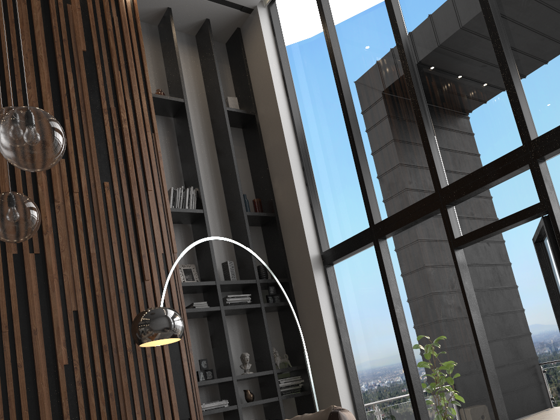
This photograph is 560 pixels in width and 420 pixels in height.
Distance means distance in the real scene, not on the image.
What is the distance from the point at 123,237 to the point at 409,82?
9.92 ft

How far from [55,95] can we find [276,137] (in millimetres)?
2437

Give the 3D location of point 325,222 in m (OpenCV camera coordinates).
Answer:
(0.52, 0.15, 6.10)

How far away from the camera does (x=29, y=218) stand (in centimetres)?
246

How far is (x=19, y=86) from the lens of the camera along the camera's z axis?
508 cm

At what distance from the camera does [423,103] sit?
501 cm

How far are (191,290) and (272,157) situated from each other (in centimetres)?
196

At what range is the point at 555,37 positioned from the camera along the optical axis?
4080mm

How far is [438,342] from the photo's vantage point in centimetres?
470

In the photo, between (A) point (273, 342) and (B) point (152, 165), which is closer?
(B) point (152, 165)

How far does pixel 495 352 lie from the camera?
8.02 meters

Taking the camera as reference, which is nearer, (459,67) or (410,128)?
(459,67)

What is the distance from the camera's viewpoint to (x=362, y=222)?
18.4ft

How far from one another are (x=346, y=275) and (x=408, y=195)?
3.86ft

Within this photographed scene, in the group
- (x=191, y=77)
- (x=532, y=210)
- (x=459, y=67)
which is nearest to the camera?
(x=532, y=210)

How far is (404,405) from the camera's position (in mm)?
4951

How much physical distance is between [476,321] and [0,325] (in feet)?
12.8

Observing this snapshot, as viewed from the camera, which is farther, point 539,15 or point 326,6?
point 326,6

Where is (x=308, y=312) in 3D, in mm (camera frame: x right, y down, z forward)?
(322, 1151, 5840)

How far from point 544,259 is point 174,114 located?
14.2 ft

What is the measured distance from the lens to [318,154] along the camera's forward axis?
20.6 ft

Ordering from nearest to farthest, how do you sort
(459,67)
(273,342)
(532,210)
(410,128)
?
(532,210) < (459,67) < (410,128) < (273,342)

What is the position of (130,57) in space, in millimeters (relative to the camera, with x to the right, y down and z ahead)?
(-1572, -1579, 5898)
